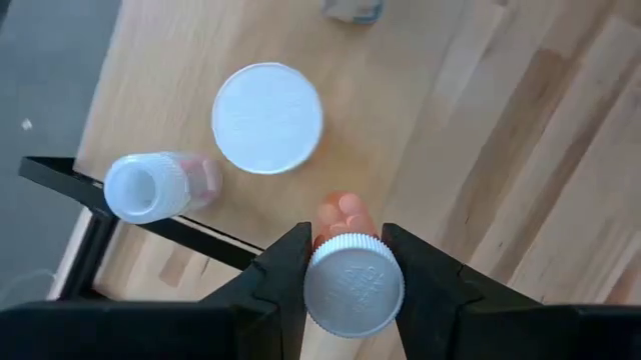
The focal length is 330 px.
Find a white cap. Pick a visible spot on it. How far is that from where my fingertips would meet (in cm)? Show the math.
Where the fingertips would meet: at (352, 239), depth: about 11.0 cm
White cap: at (355, 284), depth: about 8.1 cm
Forward = object depth - fingertip depth = 8.1 - 11.0 = -2.9 cm
Right of the fingertips: about -0.2 cm
Down from the fingertips: about 0.6 cm
Total distance = sqrt(forward^2 + right^2 + down^2) = sqrt((-2.9)^2 + (-0.2)^2 + 0.6^2) = 3.0 cm
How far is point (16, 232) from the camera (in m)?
1.19
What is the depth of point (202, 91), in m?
0.20
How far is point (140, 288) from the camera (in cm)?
37.4
